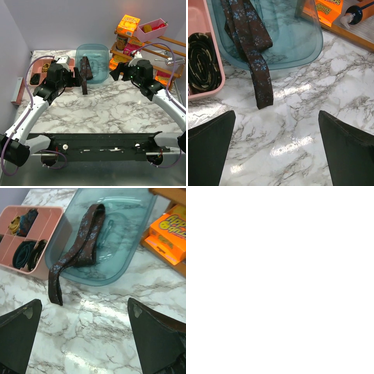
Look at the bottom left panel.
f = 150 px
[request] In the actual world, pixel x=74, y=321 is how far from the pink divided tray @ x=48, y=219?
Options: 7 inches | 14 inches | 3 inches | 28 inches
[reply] 14 inches
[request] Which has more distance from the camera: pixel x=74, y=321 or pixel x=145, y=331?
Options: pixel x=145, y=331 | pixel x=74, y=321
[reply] pixel x=74, y=321
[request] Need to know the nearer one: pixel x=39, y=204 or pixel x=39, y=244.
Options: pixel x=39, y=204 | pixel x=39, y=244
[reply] pixel x=39, y=244
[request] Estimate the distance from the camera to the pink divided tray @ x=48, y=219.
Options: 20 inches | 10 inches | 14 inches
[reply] 20 inches
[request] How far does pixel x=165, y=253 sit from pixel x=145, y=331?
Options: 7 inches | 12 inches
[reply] 12 inches
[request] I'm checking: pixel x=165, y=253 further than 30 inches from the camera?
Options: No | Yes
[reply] No
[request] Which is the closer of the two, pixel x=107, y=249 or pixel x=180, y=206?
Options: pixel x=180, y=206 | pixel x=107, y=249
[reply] pixel x=180, y=206
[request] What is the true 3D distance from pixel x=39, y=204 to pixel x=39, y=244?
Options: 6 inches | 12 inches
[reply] 12 inches
